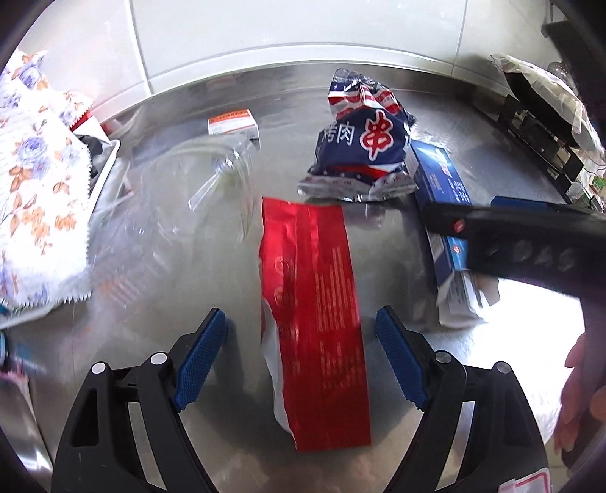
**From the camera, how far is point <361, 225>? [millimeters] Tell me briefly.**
Point <361, 225> is at a depth of 154 millimeters.

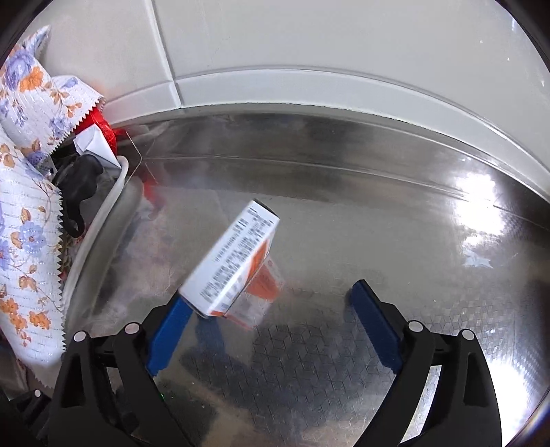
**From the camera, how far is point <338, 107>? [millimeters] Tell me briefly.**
Point <338, 107> is at a depth of 130 millimeters.

